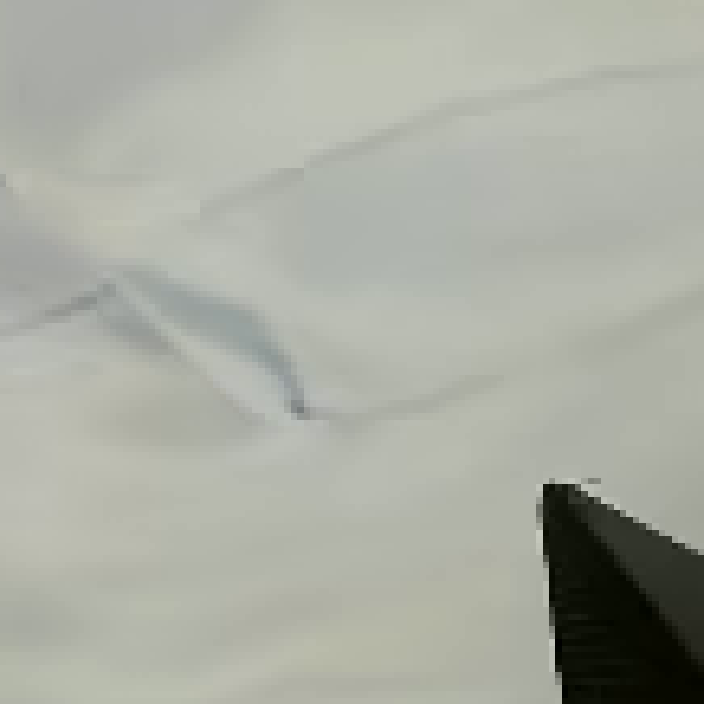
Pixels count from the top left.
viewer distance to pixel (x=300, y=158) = 23.4 centimeters
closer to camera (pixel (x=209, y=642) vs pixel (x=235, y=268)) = pixel (x=235, y=268)
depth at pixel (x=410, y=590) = 29.0 centimeters
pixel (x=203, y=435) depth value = 25.8 centimeters
